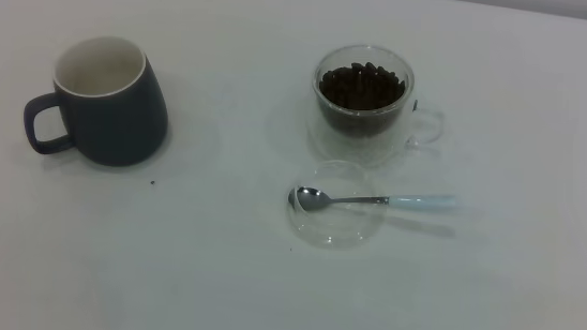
The cup at x=108, y=95 is approximately 114 millimeters in width.
